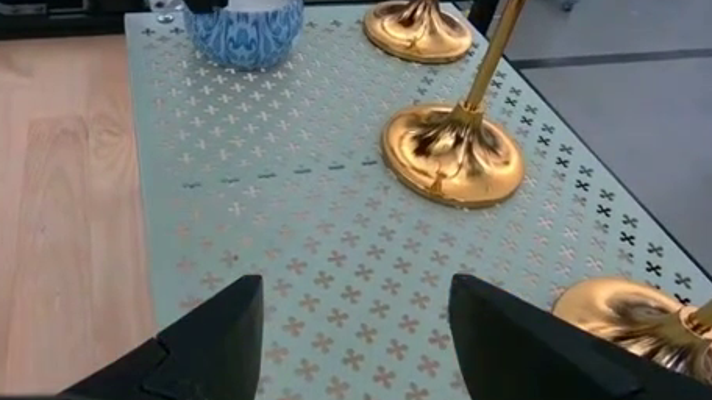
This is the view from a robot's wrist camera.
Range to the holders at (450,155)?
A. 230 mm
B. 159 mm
A
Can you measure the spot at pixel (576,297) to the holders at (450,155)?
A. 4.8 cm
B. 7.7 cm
B
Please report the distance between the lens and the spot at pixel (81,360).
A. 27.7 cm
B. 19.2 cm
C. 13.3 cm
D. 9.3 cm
A
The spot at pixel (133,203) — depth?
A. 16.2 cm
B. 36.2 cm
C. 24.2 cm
B
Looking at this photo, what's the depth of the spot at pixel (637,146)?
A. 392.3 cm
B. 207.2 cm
B
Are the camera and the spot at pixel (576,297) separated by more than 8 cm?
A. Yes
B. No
A
